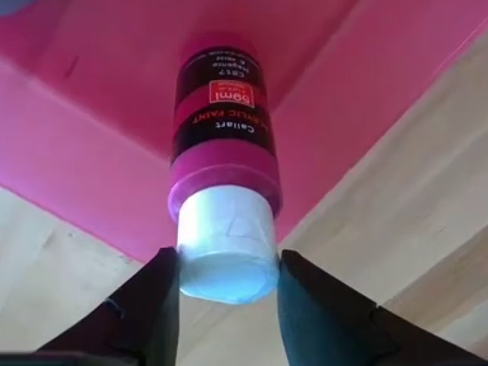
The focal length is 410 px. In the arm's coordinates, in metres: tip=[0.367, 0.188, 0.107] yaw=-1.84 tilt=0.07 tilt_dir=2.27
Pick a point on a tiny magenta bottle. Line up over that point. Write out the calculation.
Tiny magenta bottle: at (221, 125)
Where the gripper would land: (228, 277)
Gap right in the picture ~ -0.003 m
Gap up in the picture ~ 0.036 m
Picture right, in the arm's axes = (cos(yaw), sin(yaw)) = (cos(-1.84), sin(-1.84)) = (-0.266, -0.964)
Picture up, in the arm's axes = (-sin(yaw), cos(yaw)) = (0.964, -0.266)
Move = gap right * picture right + gap up * picture up = -0.003 * (-0.266, -0.964) + 0.036 * (0.964, -0.266) = (0.036, -0.007) m
Goal = tip + move = (0.367, 0.188) + (0.036, -0.007) = (0.403, 0.181) m
Distance to move = sqrt(0.036**2 + (-0.007)**2) = 0.037 m
Lined up before moving (within 0.02 m)? 0.037 >= 0.02, so no
